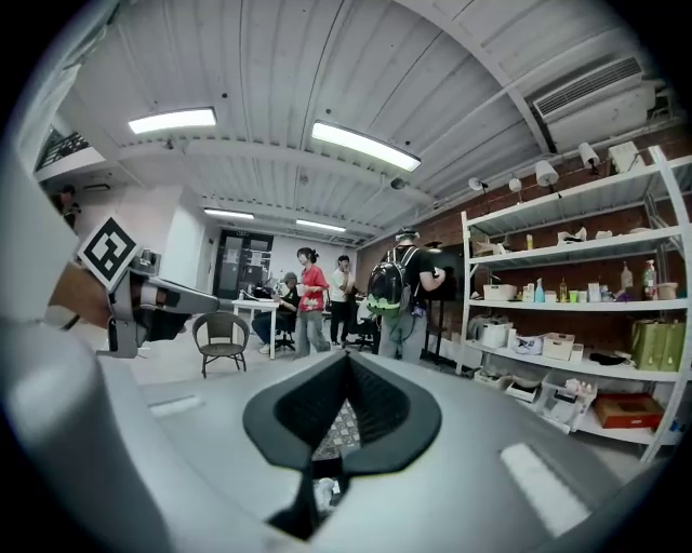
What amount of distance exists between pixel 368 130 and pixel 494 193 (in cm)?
182.9

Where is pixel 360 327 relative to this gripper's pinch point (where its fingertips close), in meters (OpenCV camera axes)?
(0.174, 0.830, 2.413)

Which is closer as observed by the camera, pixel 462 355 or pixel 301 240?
pixel 462 355

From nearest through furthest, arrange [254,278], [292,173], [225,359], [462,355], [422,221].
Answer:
[462,355] → [225,359] → [292,173] → [422,221] → [254,278]

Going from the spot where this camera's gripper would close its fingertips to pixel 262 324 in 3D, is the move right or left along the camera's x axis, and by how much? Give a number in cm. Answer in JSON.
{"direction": "left", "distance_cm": 118.4}

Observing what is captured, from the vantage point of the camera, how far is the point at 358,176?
84.32 inches

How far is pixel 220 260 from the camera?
4.433m

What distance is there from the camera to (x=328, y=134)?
4.125ft

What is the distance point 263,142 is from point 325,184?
4.055ft

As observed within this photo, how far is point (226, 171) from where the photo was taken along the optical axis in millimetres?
2167

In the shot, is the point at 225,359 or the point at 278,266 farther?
the point at 278,266

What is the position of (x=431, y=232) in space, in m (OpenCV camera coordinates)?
(1.465, -0.715, 2.702)

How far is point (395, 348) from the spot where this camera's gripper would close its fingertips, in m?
1.449

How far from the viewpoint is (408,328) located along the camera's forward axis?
4.063ft

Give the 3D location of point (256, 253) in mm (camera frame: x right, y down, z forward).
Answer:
(-2945, -611, 4720)

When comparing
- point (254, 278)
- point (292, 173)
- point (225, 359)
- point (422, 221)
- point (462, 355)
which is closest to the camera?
point (462, 355)

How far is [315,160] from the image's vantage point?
1.903 metres

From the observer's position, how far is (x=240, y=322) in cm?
146.8

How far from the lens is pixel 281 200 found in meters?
3.247

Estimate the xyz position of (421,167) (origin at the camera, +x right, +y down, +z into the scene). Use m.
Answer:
(1.033, -1.527, 2.027)

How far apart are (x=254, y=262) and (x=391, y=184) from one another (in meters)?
4.575

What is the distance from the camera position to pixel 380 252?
4.318m

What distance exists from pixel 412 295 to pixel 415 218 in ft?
7.350

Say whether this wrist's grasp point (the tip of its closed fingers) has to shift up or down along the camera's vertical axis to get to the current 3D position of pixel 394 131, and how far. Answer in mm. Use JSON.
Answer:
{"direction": "up", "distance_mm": 1663}

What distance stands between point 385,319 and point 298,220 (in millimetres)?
2978

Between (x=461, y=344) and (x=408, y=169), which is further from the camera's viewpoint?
(x=408, y=169)

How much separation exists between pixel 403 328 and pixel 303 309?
1.158 metres
